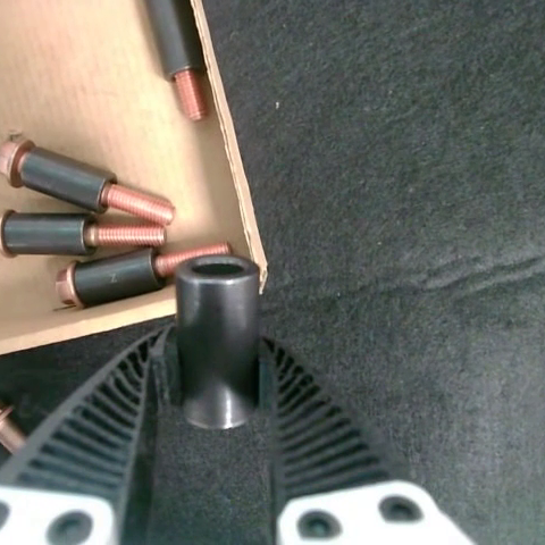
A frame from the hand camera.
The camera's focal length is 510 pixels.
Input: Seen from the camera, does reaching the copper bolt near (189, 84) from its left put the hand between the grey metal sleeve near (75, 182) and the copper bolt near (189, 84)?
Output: Yes.
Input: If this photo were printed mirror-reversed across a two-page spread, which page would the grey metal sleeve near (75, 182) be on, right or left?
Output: Right.
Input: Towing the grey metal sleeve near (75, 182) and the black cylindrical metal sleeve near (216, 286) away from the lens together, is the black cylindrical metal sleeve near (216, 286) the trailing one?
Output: Yes.
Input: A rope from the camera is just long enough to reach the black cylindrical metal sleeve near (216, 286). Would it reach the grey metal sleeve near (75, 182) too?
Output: No.
